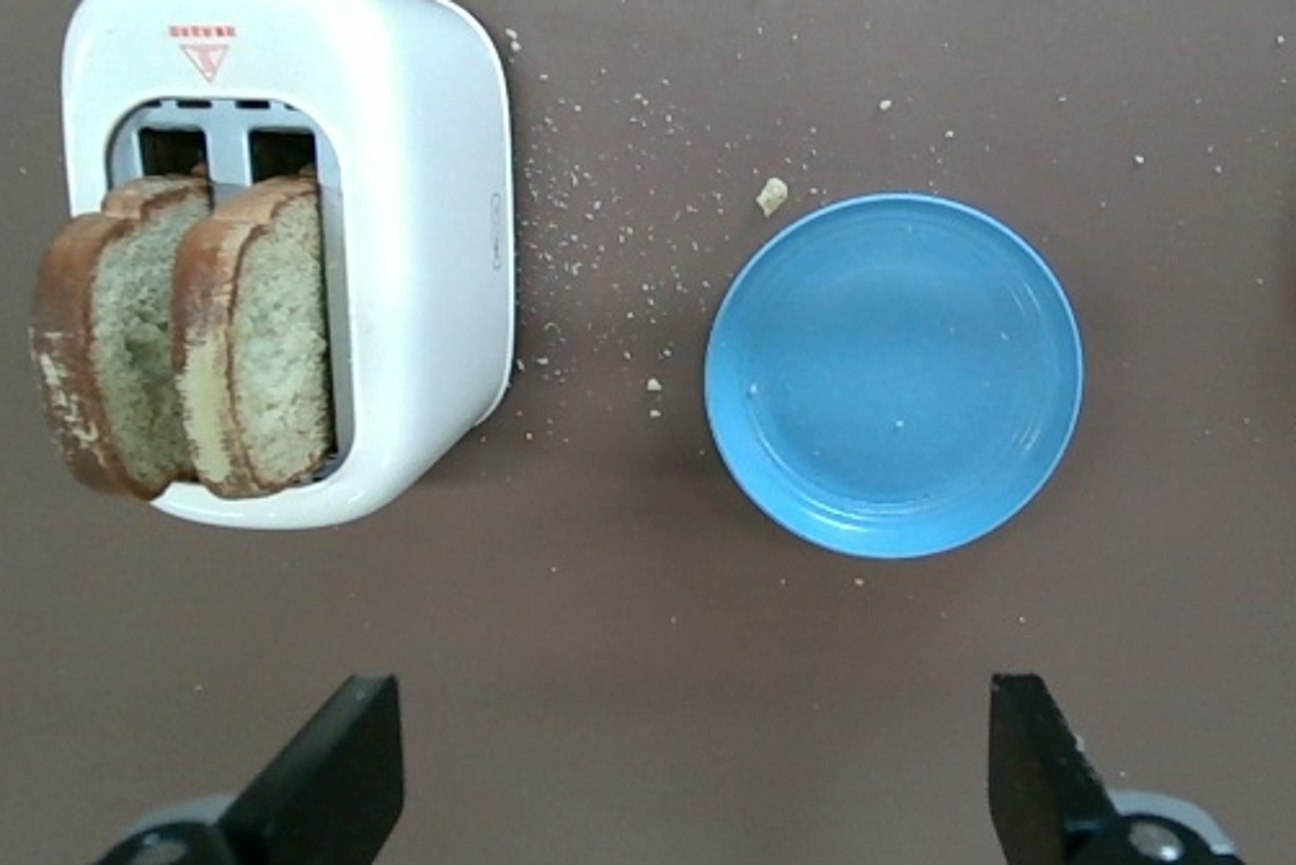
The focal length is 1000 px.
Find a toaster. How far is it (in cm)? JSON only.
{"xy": [246, 68], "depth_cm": 36.1}
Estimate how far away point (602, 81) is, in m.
0.52
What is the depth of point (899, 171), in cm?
52.7
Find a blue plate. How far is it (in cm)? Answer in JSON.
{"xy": [894, 347], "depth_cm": 54.1}
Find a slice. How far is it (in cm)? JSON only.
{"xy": [101, 360], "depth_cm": 32.0}
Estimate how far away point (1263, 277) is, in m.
0.54
